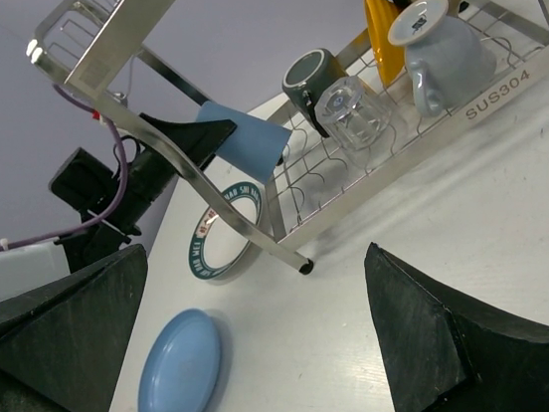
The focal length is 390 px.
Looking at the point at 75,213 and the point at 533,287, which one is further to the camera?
the point at 75,213

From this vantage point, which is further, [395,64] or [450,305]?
[395,64]

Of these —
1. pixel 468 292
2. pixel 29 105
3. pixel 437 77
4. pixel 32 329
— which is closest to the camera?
pixel 32 329

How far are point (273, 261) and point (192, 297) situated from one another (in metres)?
0.206

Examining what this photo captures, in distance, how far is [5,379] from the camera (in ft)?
0.232

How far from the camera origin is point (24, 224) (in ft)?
2.692

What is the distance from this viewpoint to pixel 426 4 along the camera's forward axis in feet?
1.348

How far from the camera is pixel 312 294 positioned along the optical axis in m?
0.520

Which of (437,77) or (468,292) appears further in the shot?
(437,77)

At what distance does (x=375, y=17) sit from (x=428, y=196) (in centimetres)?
23.4

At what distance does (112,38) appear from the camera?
33.2 centimetres

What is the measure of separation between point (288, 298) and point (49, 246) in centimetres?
31.4

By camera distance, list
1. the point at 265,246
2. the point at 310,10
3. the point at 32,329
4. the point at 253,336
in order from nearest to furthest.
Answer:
1. the point at 32,329
2. the point at 265,246
3. the point at 253,336
4. the point at 310,10

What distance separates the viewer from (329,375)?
17.40 inches

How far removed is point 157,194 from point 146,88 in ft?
1.779

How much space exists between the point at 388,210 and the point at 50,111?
83.0cm

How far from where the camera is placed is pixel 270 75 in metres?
0.857

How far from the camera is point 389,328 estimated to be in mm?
120

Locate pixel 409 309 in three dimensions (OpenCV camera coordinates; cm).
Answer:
(3.5, 2.7, 10.3)

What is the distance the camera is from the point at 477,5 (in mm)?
500

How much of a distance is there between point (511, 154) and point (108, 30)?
1.365 ft

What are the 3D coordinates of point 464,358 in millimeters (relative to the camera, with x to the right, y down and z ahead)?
(36, 29, 74)

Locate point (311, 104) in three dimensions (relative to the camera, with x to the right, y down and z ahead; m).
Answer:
(0.051, -0.139, 0.540)
